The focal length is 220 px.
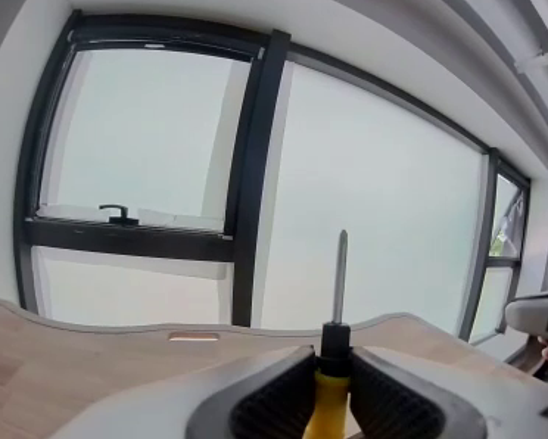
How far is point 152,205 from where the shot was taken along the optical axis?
33.59 inches

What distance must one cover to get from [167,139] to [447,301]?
1.905 metres

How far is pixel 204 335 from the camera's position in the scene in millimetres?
498

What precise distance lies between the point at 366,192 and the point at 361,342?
754mm

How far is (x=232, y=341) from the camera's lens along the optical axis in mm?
483

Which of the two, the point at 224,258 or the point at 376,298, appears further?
the point at 376,298

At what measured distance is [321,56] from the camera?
898 millimetres

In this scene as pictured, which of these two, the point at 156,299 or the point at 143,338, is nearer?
the point at 143,338

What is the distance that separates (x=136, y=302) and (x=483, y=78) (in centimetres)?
198.2

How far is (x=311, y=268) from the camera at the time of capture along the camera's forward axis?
3.251 ft

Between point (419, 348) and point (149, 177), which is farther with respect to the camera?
point (149, 177)

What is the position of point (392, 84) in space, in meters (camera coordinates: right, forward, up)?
(0.583, 0.971, 0.733)

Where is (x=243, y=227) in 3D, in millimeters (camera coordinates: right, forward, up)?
(-110, 823, -29)

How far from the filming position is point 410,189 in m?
1.085

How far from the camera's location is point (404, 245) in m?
1.096

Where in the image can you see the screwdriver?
[324, 429]

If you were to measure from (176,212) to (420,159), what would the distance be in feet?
4.199

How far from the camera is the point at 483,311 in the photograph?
1.307 meters
